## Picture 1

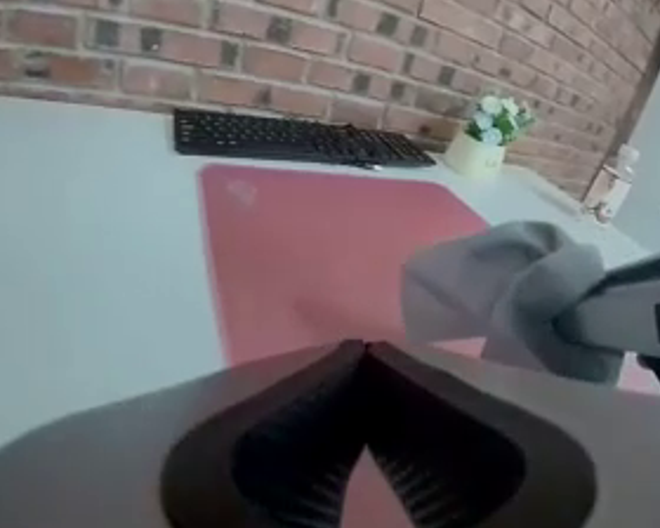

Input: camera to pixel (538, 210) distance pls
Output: 614 millimetres
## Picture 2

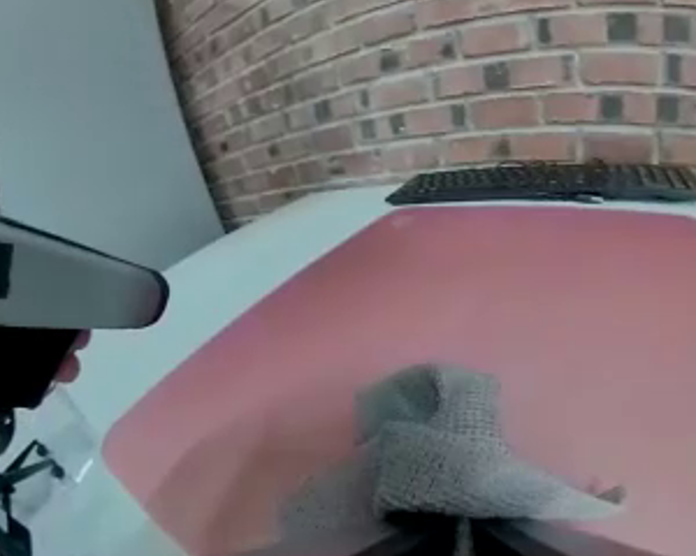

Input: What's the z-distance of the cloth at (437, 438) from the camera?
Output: 98 millimetres
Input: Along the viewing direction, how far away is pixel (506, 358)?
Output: 179 millimetres
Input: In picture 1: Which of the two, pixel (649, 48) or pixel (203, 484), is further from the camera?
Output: pixel (649, 48)
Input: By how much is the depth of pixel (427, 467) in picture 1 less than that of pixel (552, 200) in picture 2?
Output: 303 millimetres
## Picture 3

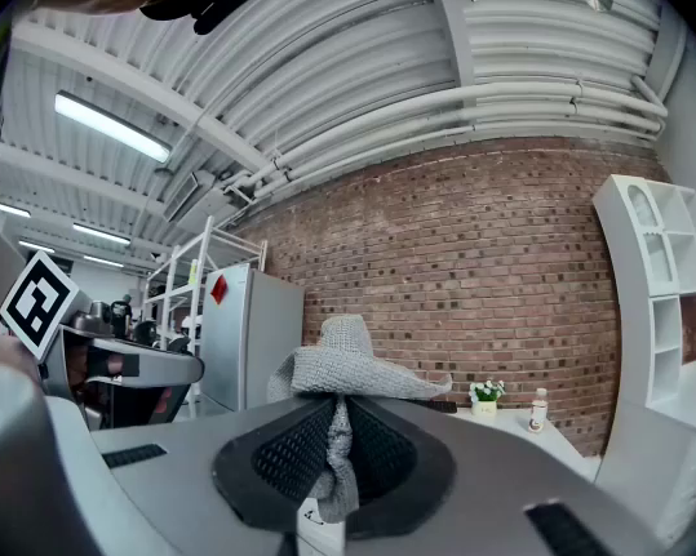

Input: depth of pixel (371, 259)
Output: 1358 millimetres
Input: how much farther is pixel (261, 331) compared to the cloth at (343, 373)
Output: 951 millimetres
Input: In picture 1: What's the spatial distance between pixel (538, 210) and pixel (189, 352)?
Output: 641 millimetres
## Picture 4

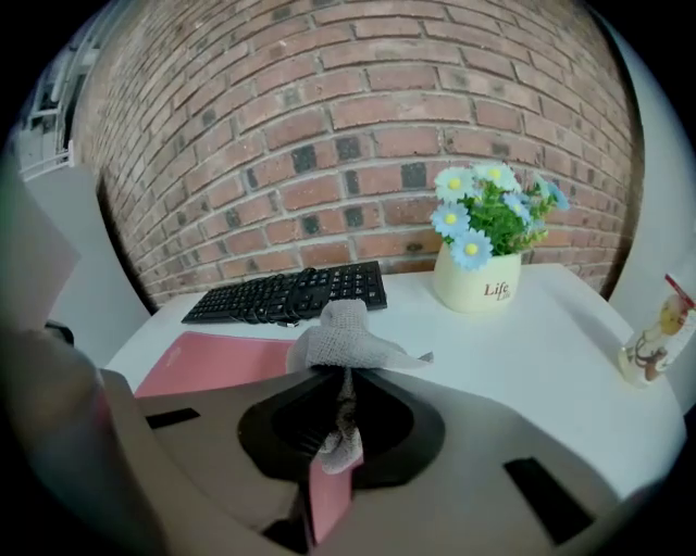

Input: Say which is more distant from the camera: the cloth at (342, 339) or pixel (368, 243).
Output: pixel (368, 243)
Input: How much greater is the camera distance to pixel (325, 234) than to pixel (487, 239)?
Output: 197 millimetres
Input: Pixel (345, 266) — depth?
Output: 305 millimetres
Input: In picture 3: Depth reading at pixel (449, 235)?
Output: 1151 millimetres
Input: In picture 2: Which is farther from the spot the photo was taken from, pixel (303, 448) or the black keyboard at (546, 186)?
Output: the black keyboard at (546, 186)
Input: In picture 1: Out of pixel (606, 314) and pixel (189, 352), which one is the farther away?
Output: pixel (189, 352)
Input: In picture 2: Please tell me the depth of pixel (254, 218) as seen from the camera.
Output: 1031 millimetres
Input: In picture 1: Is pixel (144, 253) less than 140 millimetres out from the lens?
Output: nope
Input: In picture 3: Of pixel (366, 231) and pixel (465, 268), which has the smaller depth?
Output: pixel (465, 268)
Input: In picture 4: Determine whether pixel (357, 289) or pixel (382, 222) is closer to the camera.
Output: pixel (357, 289)
